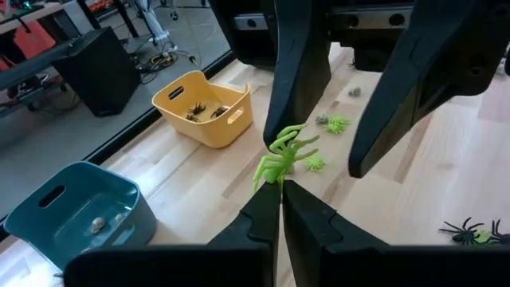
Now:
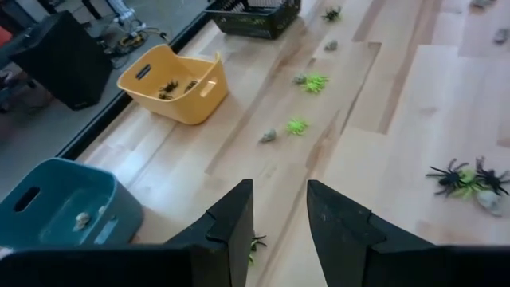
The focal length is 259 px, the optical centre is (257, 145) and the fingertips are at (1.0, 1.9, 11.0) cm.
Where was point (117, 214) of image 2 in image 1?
[134, 224]
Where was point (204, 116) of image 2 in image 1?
[227, 142]
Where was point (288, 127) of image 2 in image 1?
[307, 163]
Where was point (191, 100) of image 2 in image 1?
[218, 125]
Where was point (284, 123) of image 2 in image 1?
[302, 159]
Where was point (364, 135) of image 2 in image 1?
[380, 181]
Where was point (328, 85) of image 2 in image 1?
[349, 129]
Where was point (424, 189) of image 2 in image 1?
[437, 242]
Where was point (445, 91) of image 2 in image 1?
[464, 149]
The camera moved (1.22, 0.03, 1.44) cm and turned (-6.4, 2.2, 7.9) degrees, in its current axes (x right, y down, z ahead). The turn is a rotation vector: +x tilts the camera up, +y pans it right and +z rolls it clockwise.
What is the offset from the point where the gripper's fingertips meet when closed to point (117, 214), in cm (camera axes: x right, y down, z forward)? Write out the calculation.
In image 1: (134, 224)
Lens distortion: small
With the camera's turn undone = (134, 224) rotated by (6.4, -2.2, -7.9) degrees = (136, 211)
Disparity in x = 136 - 117 = 19 px
Pixels from centre = 136 - 257 = -121 px
Depth = (focal length * move right - pixels from centre * move ahead) / disparity = (259 * 1.22 - (-121) * 1.44) / 19 = (315.98 - (-174.24)) / 19 = 490.22 / 19 = 25.8 cm
Right of the camera ≈ -14.1 cm
Down from the camera ≈ 6.9 cm
Offset = (right, down, depth) - fingertips = (-14.1, 6.9, 25.8) - (1.0, 1.9, 11.0) = (-15.1, 5.0, 14.8) cm
Would the fingertips close on that exact spot? no
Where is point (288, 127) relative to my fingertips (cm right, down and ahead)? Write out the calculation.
In image 1: (307, 163)
Lens distortion: small
With the camera's turn undone = (307, 163) rotated by (6.4, -2.2, -7.9) degrees = (297, 128)
Disparity in x = 297 - 288 = 9 px, too small to triangulate
Depth ≈ 31.1 cm
Right of the camera = (x - centre x) * depth / focal length = (288 - 257) * 31.1 / 259 = 3.7 cm
Down from the camera = (y - centre y) * depth / focal length = (127 - 145) * 31.1 / 259 = -2.2 cm
Offset = (right, down, depth) - fingertips = (3.7, -2.2, 31.1) - (1.0, 1.9, 11.0) = (2.7, -4.1, 20.1) cm
Would the fingertips close on that exact spot? no
